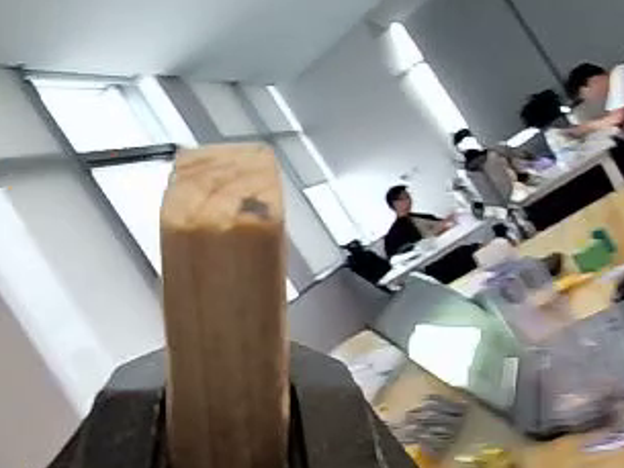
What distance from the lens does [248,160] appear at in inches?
3.04

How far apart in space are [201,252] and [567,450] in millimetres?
666

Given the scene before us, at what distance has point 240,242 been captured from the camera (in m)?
0.064

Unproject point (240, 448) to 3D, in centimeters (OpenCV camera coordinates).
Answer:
(-0.8, 2.4, 6.7)

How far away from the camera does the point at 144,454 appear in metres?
0.065

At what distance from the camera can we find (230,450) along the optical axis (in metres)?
0.067

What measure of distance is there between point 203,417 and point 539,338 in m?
0.651

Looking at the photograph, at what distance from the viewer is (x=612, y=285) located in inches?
41.37

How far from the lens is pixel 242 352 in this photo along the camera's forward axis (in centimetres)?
6.6

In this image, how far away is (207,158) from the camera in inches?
3.05

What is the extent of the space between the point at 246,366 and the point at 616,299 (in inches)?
39.65

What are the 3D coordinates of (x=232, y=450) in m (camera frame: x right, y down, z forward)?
(-0.009, 0.024, 0.067)

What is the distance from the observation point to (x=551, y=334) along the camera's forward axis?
2.239 ft

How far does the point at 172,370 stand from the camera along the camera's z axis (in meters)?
0.065

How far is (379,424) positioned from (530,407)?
740 mm

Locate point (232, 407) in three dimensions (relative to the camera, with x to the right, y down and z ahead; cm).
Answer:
(-0.9, 1.9, 6.6)
